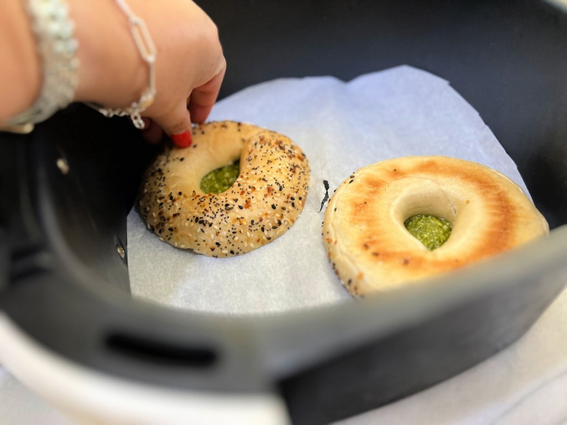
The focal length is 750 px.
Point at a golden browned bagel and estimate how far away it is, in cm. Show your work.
Position in the image: (423, 192)
Edges: (324, 238), (530, 201)
Apparent size = √((530 - 324)² + (238 - 201)²) = 209 px
Real size ≈ 9.6 cm
Depth = focal length · real size / apparent size = 750 · 9.6 / 209 = 34.4 cm
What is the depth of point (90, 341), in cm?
24.6
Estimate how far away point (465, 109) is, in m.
0.419
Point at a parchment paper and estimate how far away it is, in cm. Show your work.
Position in the image: (331, 159)
Edges: (156, 301), (448, 83)
Apparent size = √((448 - 156)² + (301 - 83)²) = 364 px
Real size ≈ 20.0 cm
Depth = focal length · real size / apparent size = 750 · 20.0 / 364 = 41.2 cm
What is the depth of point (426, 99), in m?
0.433
